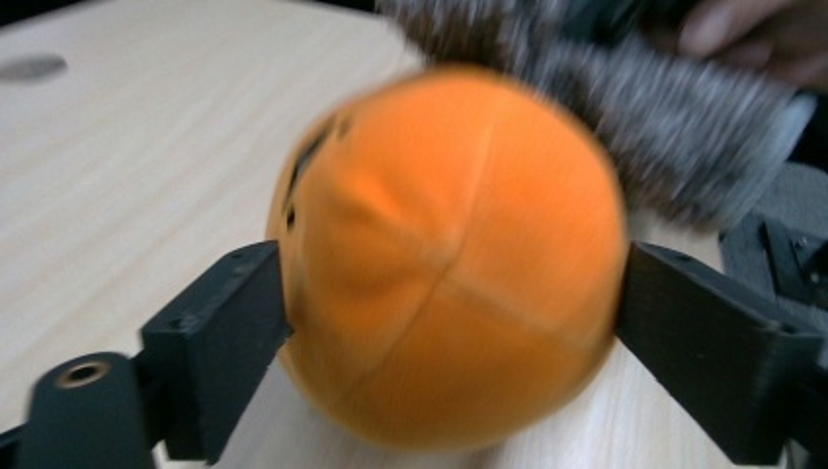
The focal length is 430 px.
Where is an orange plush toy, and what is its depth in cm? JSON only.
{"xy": [446, 227], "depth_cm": 7.8}
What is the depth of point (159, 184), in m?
0.253
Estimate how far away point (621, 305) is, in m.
0.097
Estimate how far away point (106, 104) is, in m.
0.310
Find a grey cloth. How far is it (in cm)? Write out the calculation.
Position in the image: (698, 124)
Edges: (401, 28), (777, 171)
Size in the image = sqrt((777 - 401)^2 + (171 - 28)^2) = 402 px
Actual size: about 10.1 cm
Distance from the camera = focal length * actual size / size in the image = 430 * 10.1 / 402 = 10.8 cm
